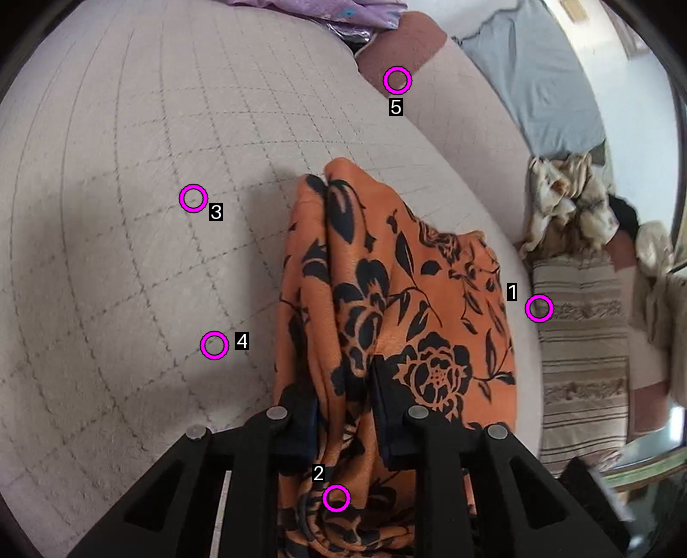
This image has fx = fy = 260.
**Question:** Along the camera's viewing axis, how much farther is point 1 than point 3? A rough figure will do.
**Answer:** I'd say 57 cm.

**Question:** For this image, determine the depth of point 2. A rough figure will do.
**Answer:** It's about 8 cm away.

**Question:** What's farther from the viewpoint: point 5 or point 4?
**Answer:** It would be point 5.

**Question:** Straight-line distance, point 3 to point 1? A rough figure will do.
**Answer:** 92 cm

